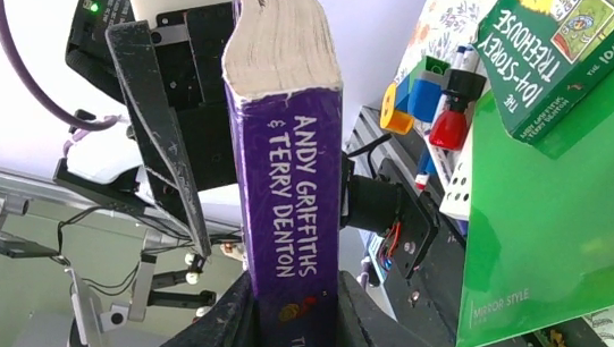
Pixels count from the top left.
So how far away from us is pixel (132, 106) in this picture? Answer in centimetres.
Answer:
25.8
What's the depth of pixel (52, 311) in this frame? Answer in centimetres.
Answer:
283.8
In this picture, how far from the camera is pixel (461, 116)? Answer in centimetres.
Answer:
49.2
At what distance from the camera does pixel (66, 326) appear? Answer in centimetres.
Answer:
265.9
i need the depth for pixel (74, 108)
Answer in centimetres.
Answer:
81.7
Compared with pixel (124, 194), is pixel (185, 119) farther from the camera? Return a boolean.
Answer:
false
